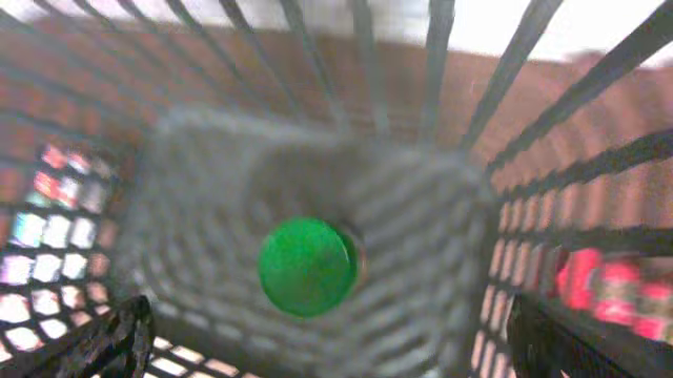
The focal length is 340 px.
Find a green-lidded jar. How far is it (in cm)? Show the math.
Position in the image: (311, 256)
Opposite edges: (274, 229), (344, 299)
Span in the image = √((344 − 274)² + (299 − 229)²) = 99 px
Actual span ≈ 6.7 cm
Depth = focal length × actual span ÷ span in the image = 340 × 6.7 ÷ 99 = 23.0 cm
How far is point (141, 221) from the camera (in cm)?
36.5
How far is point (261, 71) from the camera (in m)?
0.249
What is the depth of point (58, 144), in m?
0.299
